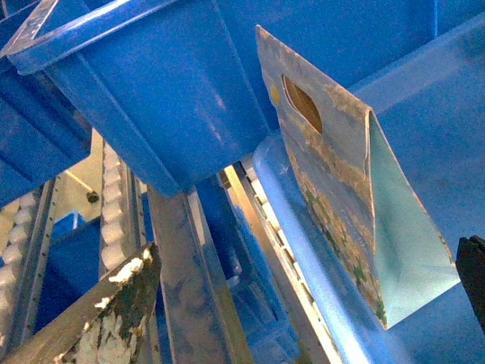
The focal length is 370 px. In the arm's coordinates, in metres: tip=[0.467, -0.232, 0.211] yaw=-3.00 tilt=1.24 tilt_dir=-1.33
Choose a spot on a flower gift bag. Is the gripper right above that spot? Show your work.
Flower gift bag: at (364, 207)
Going straight down, the gripper lands at: (368, 355)
Gap right in the image ≈ 0.015 m
Gap up in the image ≈ 0.038 m
Image right, in the arm's axes = (cos(yaw), sin(yaw)) = (cos(-3.00), sin(-3.00)) = (-0.990, -0.141)
Image up, in the arm's axes = (-sin(yaw), cos(yaw)) = (0.141, -0.990)
Move = gap right × image right + gap up × image up = 0.015 × (-0.990, -0.141) + 0.038 × (0.141, -0.990) = (-0.009, -0.040) m
New position = tip + move = (0.467, -0.232) + (-0.009, -0.040) = (0.458, -0.272) m
Length of the move = √((-0.009)² + (-0.040)²) = 0.041 m
Lined up (within 0.02 m)? 0.041 ≥ 0.02, so no
